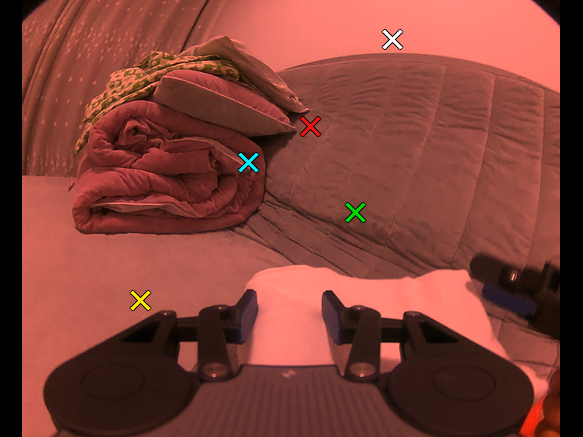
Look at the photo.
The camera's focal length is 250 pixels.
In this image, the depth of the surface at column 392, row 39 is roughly 587 mm.
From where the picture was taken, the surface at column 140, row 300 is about 274 mm away.
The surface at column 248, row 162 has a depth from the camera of 645 mm.
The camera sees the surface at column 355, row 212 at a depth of 516 mm.
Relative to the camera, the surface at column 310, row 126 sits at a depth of 684 mm.
